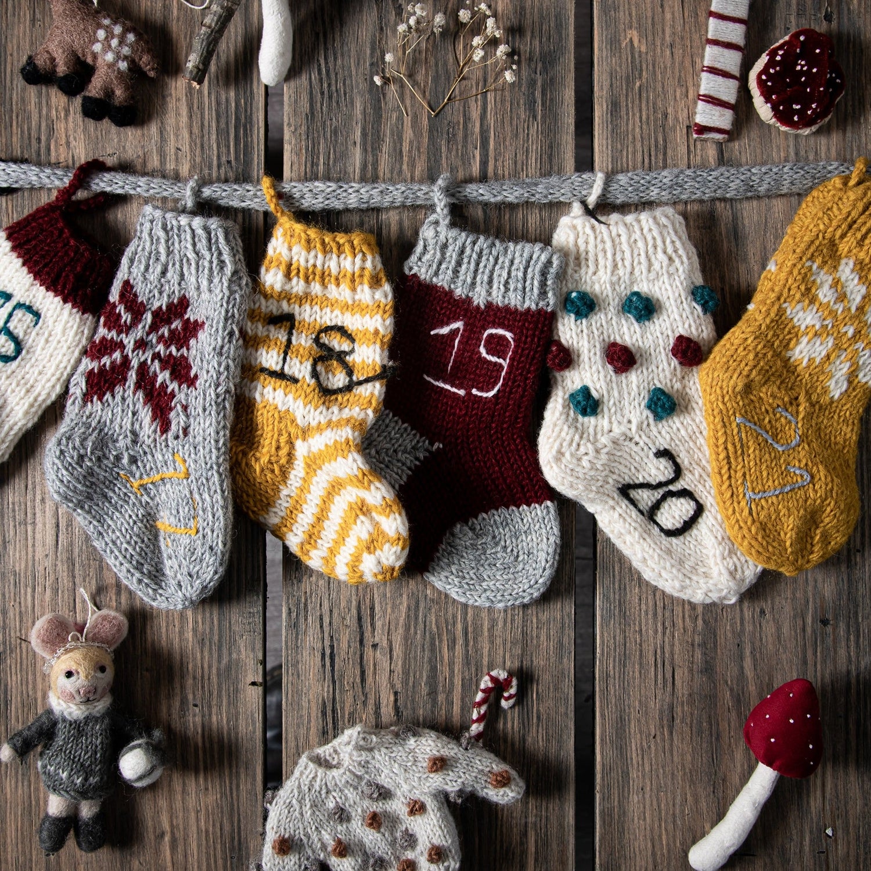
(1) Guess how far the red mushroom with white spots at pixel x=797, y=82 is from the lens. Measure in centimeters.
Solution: Around 42.8 cm.
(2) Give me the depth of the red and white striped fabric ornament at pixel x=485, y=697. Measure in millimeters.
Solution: Estimated at 434 mm.
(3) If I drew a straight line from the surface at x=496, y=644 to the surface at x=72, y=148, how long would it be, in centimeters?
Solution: Looks like 26.5 cm.
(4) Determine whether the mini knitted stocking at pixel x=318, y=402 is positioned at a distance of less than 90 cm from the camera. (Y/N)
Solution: Y
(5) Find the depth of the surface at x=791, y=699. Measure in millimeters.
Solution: That's 422 mm.
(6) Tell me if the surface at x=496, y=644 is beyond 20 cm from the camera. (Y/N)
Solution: Y
